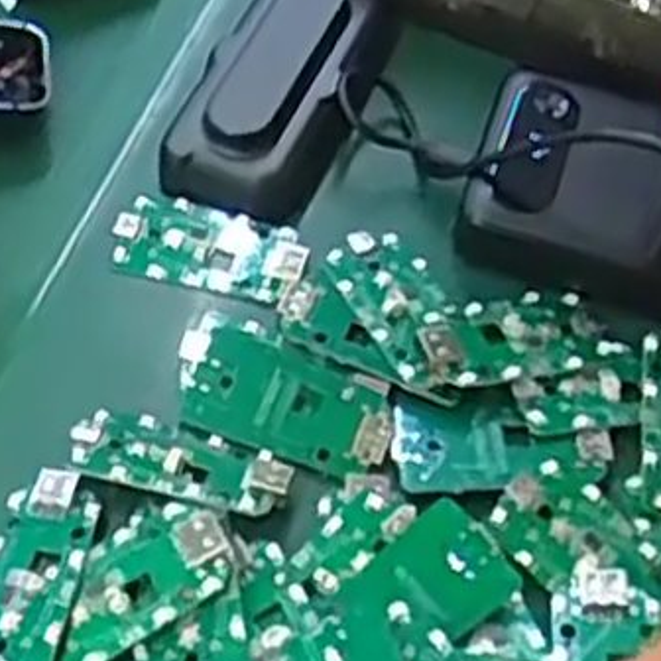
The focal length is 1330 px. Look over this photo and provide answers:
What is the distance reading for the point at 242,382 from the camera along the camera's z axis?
1.340 feet

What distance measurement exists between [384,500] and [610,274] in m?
0.106

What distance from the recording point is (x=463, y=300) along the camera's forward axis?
1.416 feet

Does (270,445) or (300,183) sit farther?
(300,183)

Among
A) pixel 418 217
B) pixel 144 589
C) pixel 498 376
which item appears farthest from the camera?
pixel 418 217

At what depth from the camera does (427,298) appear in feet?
1.416

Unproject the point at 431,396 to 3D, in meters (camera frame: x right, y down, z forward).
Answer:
(0.031, 0.020, 0.414)

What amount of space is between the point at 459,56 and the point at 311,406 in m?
0.168

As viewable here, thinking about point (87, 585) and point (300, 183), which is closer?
point (87, 585)

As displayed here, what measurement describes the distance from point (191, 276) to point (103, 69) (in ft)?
0.395

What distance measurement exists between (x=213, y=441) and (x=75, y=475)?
43 mm

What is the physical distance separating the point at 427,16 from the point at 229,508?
21.7 centimetres

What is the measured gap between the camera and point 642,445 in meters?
0.410

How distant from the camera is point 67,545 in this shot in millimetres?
378

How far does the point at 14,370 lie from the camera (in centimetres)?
42.3

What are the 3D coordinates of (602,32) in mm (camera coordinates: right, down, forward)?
(94, -104, 464)

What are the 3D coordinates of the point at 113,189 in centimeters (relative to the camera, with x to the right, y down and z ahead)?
(-7.5, -4.9, 45.6)

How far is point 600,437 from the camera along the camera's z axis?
407 millimetres

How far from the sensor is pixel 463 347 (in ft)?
1.355

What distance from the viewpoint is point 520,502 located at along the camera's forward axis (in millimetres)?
392

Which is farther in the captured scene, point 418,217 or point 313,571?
point 418,217

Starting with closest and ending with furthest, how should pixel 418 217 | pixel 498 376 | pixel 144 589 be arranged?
pixel 144 589 < pixel 498 376 < pixel 418 217

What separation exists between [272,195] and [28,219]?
0.088m
